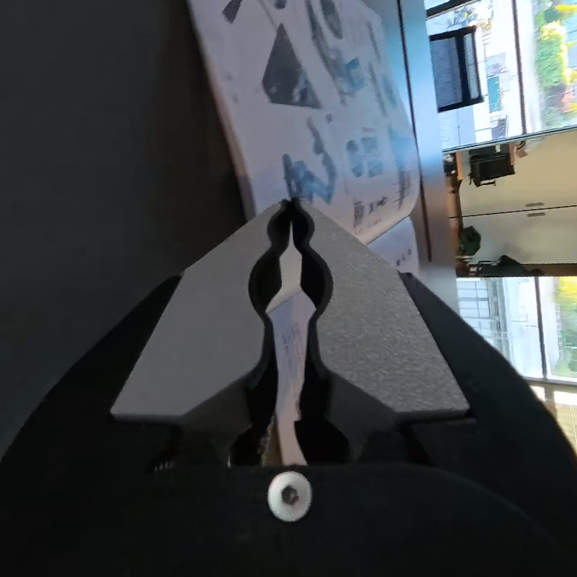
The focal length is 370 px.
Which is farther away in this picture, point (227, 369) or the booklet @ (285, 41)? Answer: It would be the booklet @ (285, 41).
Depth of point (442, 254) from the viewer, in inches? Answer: Looks like 21.7 in.
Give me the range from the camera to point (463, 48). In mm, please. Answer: Somewhere near 1981 mm.
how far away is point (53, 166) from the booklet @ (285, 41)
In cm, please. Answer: The distance is about 15.5 cm.
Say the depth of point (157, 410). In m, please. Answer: Approximately 0.069 m.
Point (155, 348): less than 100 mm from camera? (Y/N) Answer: Y
